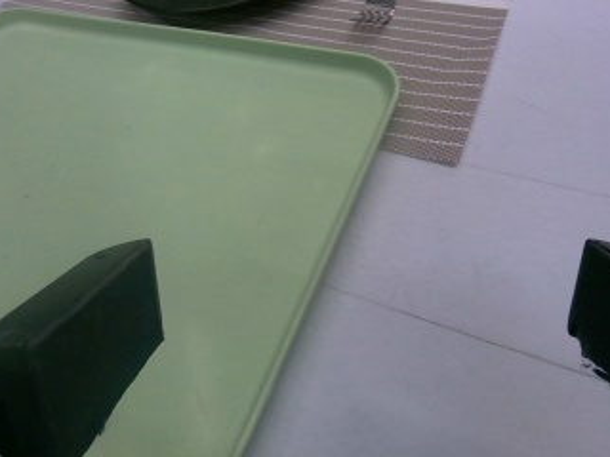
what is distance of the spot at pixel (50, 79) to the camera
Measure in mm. 324
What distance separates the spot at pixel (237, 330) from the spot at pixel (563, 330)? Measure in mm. 141
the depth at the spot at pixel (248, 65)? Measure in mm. 289
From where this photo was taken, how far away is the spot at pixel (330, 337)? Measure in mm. 183
